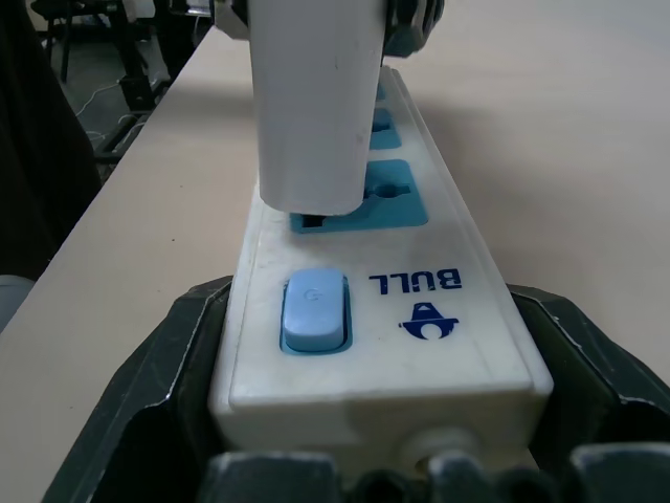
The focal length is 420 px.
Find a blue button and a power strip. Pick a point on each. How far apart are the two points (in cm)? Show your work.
Blue button: pixel (312, 320), depth ≈ 6.7 cm
Power strip: pixel (441, 371), depth ≈ 6.3 cm
Gap across the image ≈ 2.1 cm
Depth gap = 6.7 - 6.3 = 0.4 cm
Distance = √(gap across the image² + depth gap²) = √(2.1² + 0.4²) = 2.1 cm
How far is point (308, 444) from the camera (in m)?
0.07
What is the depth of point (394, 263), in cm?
8.0
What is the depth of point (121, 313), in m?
0.12
